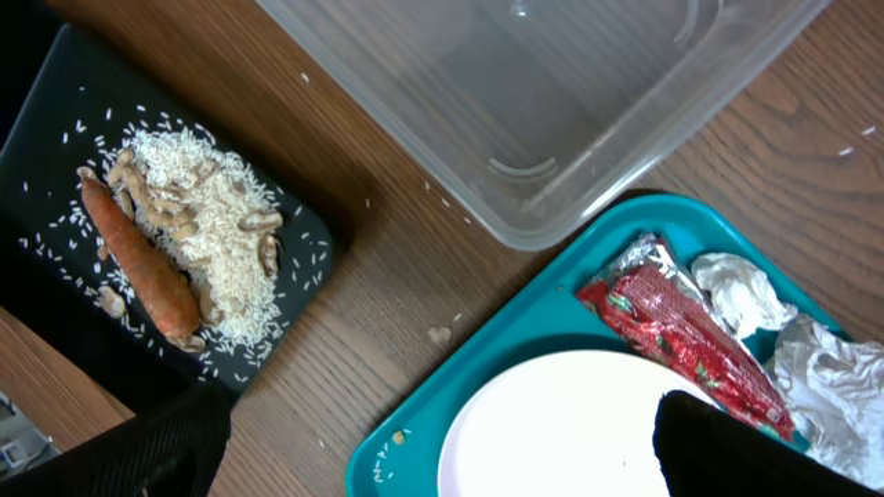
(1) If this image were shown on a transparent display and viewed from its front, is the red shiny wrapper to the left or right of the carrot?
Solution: Right.
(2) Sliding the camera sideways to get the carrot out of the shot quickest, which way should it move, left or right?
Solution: Right.
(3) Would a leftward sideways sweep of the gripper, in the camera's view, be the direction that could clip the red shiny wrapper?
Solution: No.
